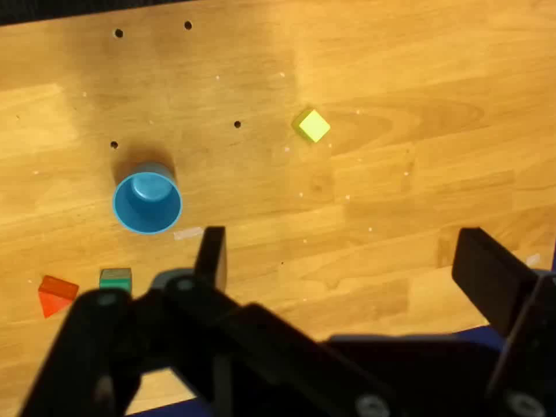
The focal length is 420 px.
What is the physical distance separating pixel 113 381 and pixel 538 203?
2.505ft

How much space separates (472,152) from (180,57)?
1.432ft

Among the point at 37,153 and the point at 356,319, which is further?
the point at 356,319

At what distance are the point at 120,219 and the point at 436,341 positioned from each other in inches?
18.14

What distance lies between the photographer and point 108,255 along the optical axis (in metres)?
0.576

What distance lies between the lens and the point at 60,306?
0.581 m

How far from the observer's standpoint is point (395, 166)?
2.026 ft

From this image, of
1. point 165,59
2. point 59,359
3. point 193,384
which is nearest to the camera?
point 59,359

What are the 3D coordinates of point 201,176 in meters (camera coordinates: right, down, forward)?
(-0.102, -0.042, 0.564)

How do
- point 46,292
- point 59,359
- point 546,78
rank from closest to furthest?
point 59,359 → point 46,292 → point 546,78

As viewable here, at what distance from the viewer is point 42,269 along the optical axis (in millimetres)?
565

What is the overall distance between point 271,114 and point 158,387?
472 millimetres

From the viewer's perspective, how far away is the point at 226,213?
23.07 inches

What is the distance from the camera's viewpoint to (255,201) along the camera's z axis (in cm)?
58.9

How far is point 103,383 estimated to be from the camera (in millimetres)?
80

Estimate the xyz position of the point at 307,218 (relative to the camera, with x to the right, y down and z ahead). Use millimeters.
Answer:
(43, 15, 618)

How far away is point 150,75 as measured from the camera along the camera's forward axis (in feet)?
1.663

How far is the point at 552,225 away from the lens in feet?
2.363

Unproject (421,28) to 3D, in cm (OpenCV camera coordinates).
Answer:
(18.5, -23.3, 55.5)

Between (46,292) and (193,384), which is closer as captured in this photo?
(193,384)

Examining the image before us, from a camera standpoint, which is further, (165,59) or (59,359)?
(165,59)

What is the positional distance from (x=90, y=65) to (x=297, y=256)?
1.219ft

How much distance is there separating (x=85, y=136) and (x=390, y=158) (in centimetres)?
40.8
